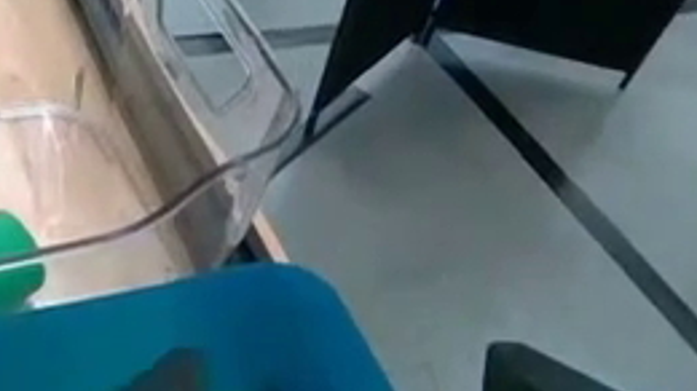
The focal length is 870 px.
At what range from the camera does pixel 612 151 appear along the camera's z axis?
2201 mm

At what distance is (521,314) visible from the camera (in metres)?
1.68

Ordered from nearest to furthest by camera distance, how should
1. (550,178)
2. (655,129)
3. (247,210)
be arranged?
(247,210)
(550,178)
(655,129)

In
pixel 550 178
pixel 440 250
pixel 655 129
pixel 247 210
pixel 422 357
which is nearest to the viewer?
pixel 247 210

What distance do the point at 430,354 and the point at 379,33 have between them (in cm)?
74.1

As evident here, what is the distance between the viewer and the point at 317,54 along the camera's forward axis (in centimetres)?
214.1

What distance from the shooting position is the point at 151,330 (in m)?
0.25

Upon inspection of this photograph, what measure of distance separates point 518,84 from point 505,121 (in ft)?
0.62

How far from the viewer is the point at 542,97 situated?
2.29 metres

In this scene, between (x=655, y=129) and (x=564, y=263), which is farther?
(x=655, y=129)

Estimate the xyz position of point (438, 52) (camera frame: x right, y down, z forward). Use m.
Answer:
(0.226, -0.369, 2.317)

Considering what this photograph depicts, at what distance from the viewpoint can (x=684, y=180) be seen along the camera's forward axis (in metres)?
2.19

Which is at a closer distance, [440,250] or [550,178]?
[440,250]

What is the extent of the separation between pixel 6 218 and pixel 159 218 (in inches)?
2.70

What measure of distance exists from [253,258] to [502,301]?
1.41m

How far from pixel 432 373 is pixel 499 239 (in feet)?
1.39

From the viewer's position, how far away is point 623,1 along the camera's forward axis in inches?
89.97

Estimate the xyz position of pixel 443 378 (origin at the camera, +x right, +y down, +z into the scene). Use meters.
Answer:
(0.161, 0.318, 1.501)

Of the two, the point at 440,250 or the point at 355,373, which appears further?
the point at 440,250

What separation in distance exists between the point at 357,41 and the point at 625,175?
76.0 cm

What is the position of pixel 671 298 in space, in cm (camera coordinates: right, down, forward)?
(66.0, 21.6, 184.7)

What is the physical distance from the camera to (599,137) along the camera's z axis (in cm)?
222.4

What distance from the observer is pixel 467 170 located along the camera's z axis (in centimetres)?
196.8
